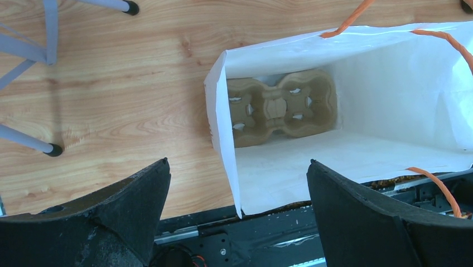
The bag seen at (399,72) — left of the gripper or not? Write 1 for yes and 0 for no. 0
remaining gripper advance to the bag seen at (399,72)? It's 5.4 inches.
